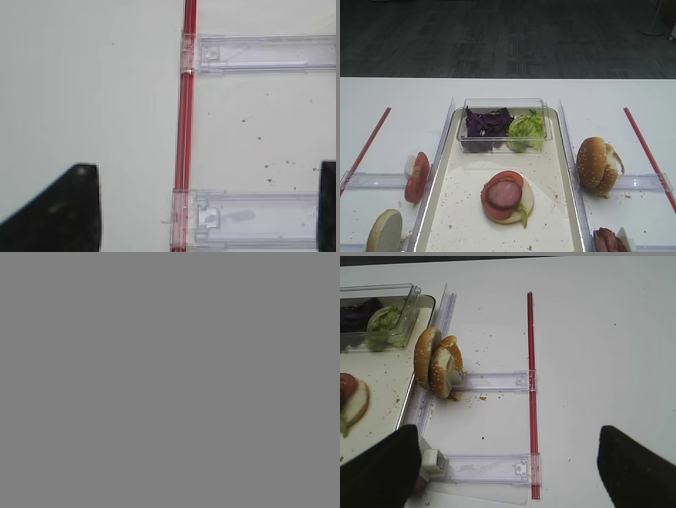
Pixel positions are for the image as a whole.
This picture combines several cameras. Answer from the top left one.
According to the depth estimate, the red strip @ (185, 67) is 40 centimeters from the camera.
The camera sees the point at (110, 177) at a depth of 36 centimeters.
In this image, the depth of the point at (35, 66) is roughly 42 centimeters.
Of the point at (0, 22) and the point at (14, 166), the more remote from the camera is the point at (0, 22).
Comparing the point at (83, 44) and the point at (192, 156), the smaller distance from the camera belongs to the point at (192, 156).
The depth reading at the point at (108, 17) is 43 centimeters.
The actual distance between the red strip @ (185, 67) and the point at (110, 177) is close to 11 centimeters.
